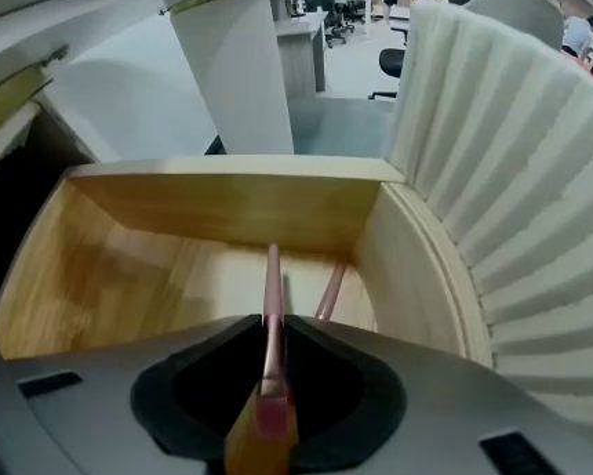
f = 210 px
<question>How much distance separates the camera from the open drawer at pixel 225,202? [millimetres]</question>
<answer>Its depth is about 123 mm.</answer>
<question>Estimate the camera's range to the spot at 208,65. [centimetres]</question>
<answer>40.2 cm, roughly.</answer>
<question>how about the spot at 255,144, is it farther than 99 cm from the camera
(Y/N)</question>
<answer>N</answer>
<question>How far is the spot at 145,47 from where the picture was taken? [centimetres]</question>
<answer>Around 41.5 cm.</answer>
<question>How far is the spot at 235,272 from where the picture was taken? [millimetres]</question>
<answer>172 mm.</answer>
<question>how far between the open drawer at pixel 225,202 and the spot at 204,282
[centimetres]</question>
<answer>They're about 8.5 cm apart.</answer>
